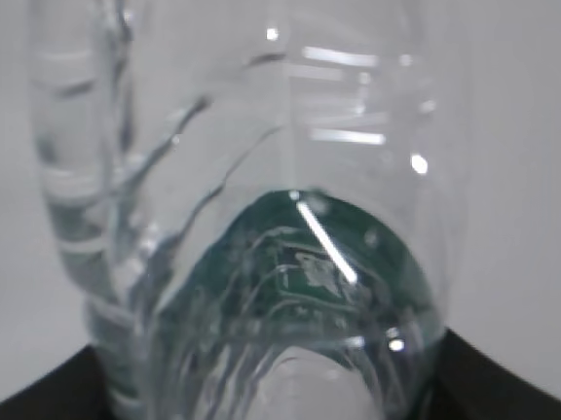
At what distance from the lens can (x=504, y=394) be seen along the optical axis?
7.1 cm

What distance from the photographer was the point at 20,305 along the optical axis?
277mm

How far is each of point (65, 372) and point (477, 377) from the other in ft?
0.214

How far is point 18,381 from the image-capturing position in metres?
0.284

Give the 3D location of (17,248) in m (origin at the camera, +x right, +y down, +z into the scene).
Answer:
(-0.147, 0.021, 0.268)

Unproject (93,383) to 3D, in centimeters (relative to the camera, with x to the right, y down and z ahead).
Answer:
(-2.9, 2.7, 7.5)

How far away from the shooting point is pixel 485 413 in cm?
6.6

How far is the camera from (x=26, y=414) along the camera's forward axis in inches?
2.61

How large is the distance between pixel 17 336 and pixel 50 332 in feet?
0.091

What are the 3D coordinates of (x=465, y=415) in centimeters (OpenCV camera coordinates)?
(2.5, 2.7, 6.5)

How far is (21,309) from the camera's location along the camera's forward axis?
0.278 m

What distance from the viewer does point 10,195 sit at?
0.845 feet

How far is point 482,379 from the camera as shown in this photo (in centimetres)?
7.6

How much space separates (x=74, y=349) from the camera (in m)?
0.330
